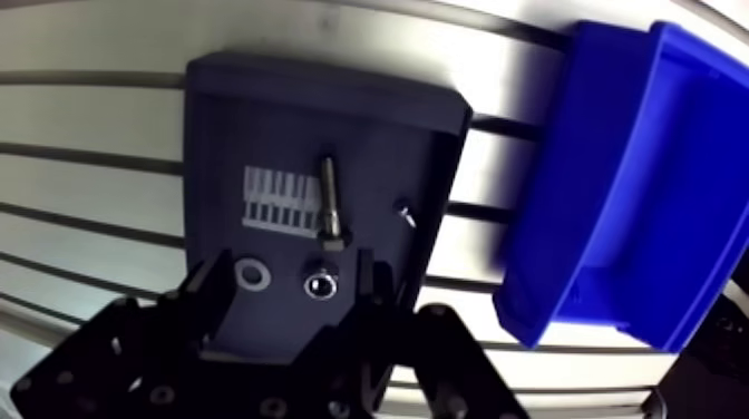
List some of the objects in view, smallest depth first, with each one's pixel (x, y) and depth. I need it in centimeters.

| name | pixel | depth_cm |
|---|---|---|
| small silver screw | [162, 395] | 8.0 |
| small silver screw | [66, 377] | 8.9 |
| dark gray tray | [256, 128] | 20.3 |
| metal bolt | [331, 225] | 21.3 |
| metal bolt | [401, 207] | 21.8 |
| blue plastic bin | [632, 216] | 22.7 |

